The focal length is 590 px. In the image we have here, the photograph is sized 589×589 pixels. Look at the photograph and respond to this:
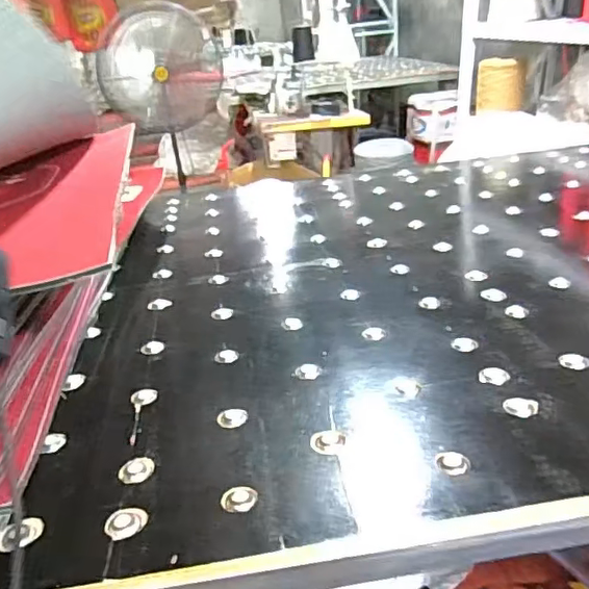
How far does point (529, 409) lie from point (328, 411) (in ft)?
0.686

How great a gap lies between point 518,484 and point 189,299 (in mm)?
592

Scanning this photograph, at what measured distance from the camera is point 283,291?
3.149ft

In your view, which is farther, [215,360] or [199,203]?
[199,203]

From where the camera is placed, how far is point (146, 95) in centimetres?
267.0

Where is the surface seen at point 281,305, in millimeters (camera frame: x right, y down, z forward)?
(-20, 17, 912)

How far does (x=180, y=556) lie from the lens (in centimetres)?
48.4

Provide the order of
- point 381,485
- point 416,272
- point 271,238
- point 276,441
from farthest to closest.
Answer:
point 271,238 → point 416,272 → point 276,441 → point 381,485

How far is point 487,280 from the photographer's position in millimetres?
912

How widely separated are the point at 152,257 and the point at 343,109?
1923 mm

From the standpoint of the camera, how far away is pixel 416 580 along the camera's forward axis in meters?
0.791

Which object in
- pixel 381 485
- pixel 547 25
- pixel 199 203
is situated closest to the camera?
pixel 381 485

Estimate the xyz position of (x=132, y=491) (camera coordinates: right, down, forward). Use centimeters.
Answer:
(-15.3, 18.6, 55.5)

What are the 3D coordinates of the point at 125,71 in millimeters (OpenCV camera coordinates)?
(-757, -999, 2663)

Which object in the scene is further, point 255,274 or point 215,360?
point 255,274

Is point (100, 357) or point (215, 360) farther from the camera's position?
point (100, 357)

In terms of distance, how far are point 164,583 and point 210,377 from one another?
300 millimetres

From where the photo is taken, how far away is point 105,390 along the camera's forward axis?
831 millimetres

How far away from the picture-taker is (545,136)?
7.999ft

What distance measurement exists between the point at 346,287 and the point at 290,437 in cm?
37.5

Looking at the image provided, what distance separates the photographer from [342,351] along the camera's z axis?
0.767m

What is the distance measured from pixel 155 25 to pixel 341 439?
2.354 m

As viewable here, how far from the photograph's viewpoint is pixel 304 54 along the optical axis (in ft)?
8.583
